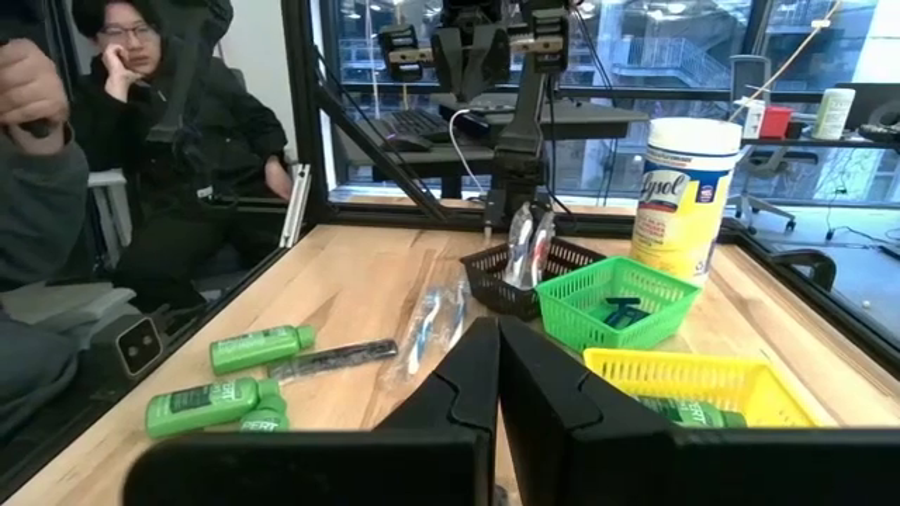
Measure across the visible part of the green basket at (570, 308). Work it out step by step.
Physical size ≈ 16.5 cm
Opposite edges: (541, 307), (694, 300)
Size in the image = √((694 - 541)² + (307 - 300)²) = 153 px
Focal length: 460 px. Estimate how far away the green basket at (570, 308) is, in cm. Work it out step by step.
Depth = focal length × physical size / size in the image = 460 × 16.5 / 153 = 49.6 cm
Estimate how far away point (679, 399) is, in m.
0.383
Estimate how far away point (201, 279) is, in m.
1.434
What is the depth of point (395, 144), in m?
1.109
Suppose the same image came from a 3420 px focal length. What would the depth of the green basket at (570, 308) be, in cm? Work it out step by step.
Depth = focal length × physical size / size in the image = 3420 × 16.5 / 153 = 368.8 cm
